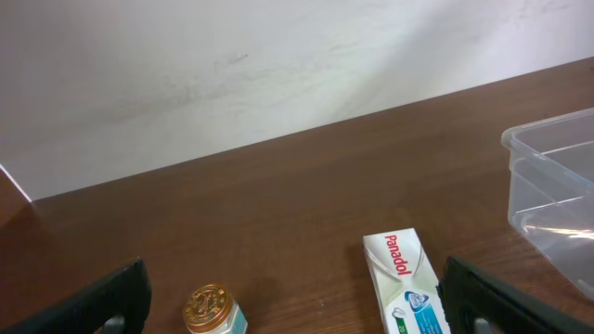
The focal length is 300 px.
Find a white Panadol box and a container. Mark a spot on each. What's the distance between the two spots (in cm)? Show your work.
White Panadol box: at (403, 275), depth ~ 25.0 cm
Container: at (213, 315), depth ~ 23.0 cm
Difference across the image ~ 15.4 cm
Depth difference = 25.0 - 23.0 = 2.0 cm
Straight-line distance = sqrt(difference across the image**2 + depth difference**2) = sqrt(15.4**2 + 2.0**2) = 15.5 cm
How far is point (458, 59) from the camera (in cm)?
59.5
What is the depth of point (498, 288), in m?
0.07
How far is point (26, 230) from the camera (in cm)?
54.2
